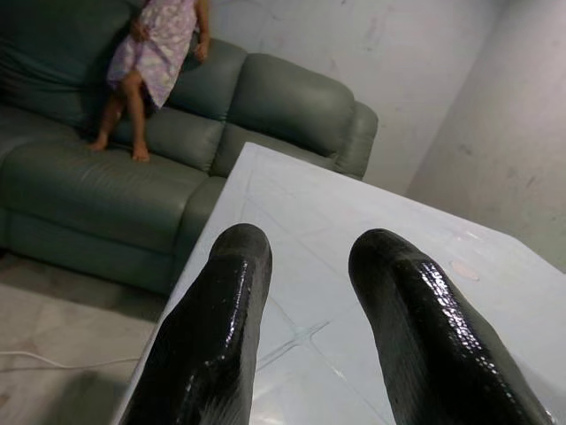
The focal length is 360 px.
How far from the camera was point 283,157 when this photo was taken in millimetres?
790

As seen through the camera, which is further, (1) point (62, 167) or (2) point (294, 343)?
(1) point (62, 167)

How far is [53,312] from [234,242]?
119.3 centimetres

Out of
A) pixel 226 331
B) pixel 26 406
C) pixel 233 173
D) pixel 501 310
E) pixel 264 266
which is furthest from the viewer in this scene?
pixel 26 406

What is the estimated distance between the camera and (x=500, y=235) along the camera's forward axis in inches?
34.95

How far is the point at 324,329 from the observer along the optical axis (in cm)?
28.2

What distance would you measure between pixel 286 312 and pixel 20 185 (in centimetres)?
100.9

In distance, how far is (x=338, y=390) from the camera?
229 mm

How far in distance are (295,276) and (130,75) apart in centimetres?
122.9

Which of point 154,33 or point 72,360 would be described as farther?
point 154,33

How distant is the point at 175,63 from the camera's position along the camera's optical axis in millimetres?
1374

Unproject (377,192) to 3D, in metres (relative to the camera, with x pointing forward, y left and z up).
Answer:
(0.826, -0.204, 0.045)

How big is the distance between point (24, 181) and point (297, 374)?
104.9 centimetres

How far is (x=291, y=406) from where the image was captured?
0.202 m

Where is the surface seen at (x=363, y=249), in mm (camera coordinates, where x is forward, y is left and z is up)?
(96, -20, -10)

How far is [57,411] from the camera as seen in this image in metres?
0.824

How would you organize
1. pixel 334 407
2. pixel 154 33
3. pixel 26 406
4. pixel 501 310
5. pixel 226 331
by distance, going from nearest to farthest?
pixel 226 331, pixel 334 407, pixel 501 310, pixel 26 406, pixel 154 33

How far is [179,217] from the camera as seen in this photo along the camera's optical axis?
1.045m

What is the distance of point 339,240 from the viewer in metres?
0.477

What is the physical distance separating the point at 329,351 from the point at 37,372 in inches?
37.09

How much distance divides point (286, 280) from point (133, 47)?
4.249 ft

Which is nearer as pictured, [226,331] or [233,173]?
[226,331]

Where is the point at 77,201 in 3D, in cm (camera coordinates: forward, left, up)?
(99.2, 59.0, 3.0)
